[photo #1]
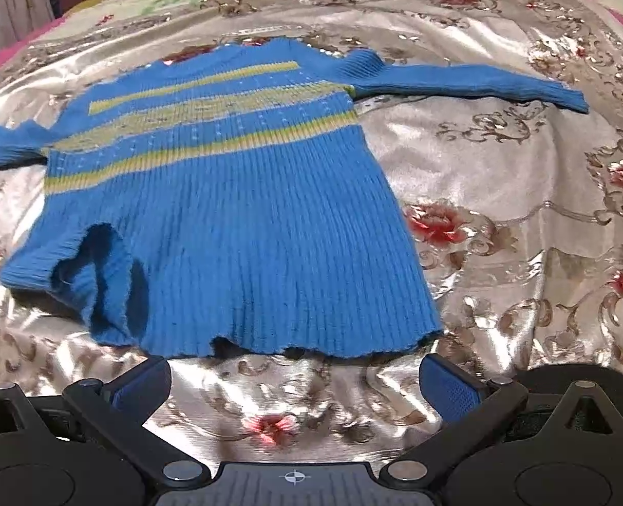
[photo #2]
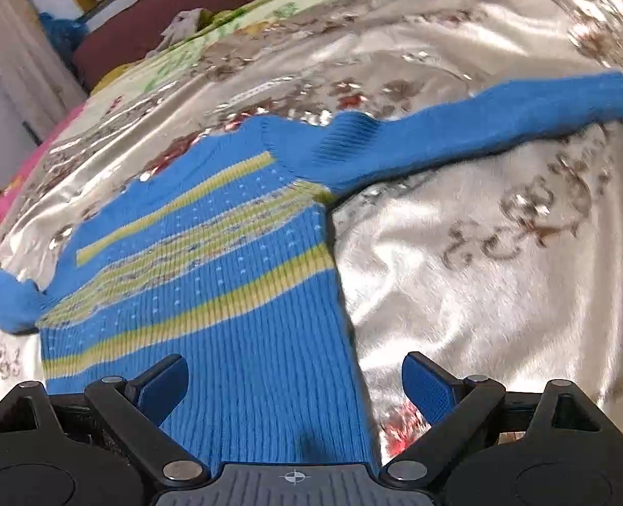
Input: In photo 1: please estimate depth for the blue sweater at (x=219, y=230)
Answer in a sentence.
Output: I'd estimate 26.3 cm.
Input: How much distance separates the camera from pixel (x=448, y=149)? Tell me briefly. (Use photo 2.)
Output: Approximately 26.7 cm.
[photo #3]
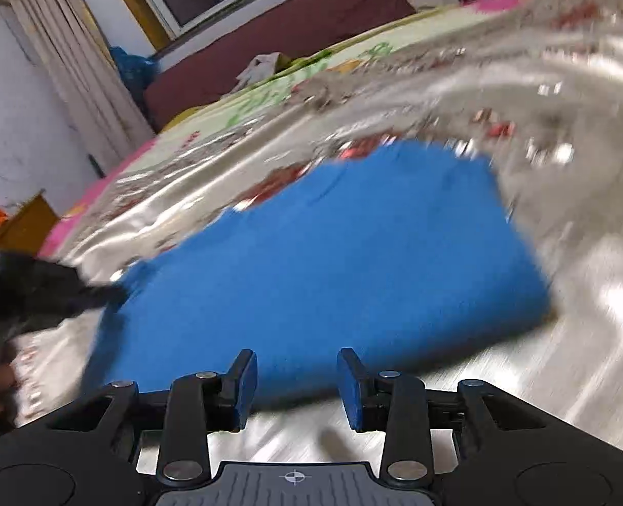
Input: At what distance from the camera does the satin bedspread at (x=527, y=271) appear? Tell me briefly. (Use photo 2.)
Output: Roughly 19.3 cm from the viewpoint.
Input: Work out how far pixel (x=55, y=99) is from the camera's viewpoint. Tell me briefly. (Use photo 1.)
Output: About 45.4 cm.
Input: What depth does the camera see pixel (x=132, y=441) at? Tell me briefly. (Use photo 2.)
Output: 6.1 cm.
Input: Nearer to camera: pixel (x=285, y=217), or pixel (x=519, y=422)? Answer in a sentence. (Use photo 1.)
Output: It's pixel (x=519, y=422).
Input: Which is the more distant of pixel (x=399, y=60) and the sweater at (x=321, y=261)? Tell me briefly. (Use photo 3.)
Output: pixel (x=399, y=60)
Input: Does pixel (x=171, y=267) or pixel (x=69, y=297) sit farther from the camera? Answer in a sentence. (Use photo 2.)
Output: I'd go with pixel (x=69, y=297).
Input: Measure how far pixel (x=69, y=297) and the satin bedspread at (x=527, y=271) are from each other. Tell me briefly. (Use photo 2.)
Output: About 44.3 cm.
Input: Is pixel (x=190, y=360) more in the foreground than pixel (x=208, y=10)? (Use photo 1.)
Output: Yep
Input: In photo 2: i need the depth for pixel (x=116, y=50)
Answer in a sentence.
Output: Pixel (x=116, y=50) sits about 178.9 cm away.
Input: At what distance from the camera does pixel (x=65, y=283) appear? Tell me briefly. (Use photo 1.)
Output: Maybe 20.4 cm.
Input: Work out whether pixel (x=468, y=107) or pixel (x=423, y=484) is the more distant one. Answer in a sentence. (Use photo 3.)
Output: Pixel (x=468, y=107) is more distant.
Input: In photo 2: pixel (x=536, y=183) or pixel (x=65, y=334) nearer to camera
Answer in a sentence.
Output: Pixel (x=536, y=183) is the nearer one.
